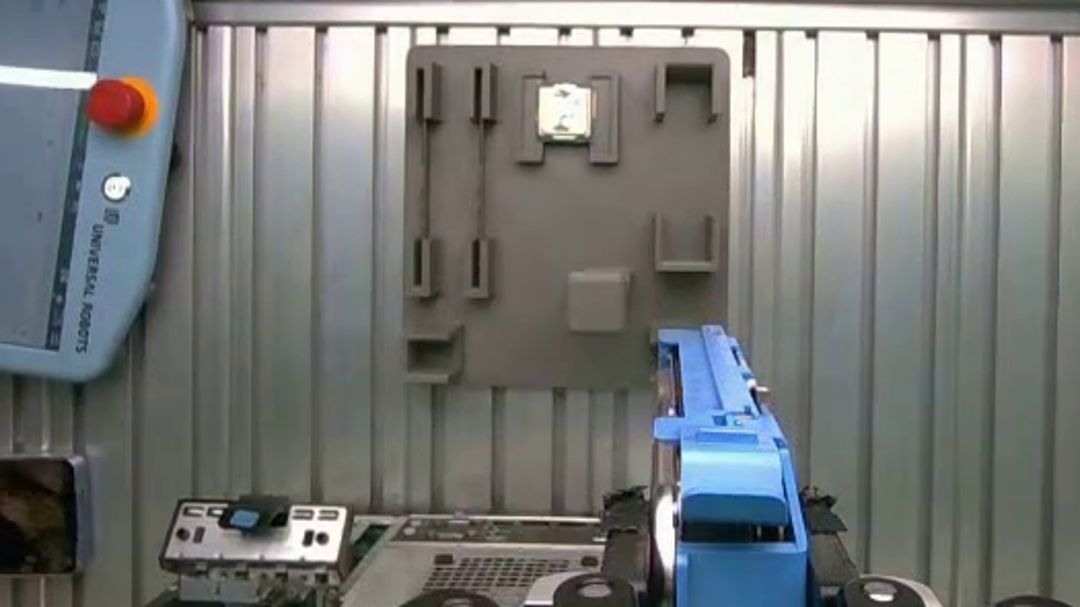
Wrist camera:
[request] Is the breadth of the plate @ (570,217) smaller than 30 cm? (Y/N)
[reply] Y
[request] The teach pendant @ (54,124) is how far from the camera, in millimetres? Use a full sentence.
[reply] From the lens, the teach pendant @ (54,124) is about 499 mm away.
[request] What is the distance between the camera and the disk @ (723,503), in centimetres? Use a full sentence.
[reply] The disk @ (723,503) appears at a camera distance of 13.5 cm.
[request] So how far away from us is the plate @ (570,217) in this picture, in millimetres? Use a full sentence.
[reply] The z-distance from the camera to the plate @ (570,217) is 522 mm.
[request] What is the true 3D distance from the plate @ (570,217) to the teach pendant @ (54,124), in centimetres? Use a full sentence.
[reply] Measured in 3D, the distance from the plate @ (570,217) to the teach pendant @ (54,124) is 32.5 cm.
